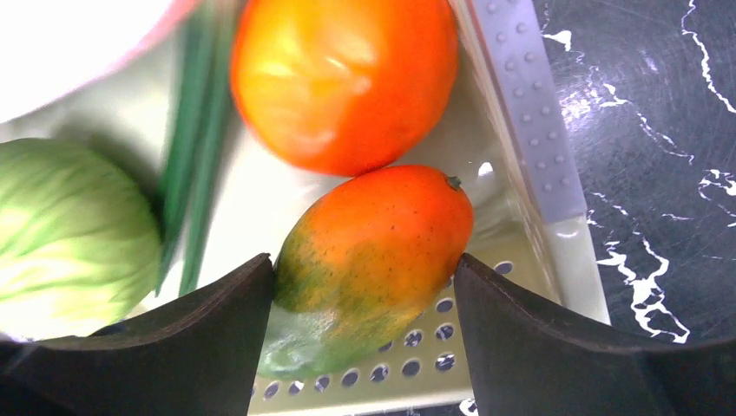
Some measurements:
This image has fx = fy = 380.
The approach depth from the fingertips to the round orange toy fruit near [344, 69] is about 2.4 cm.
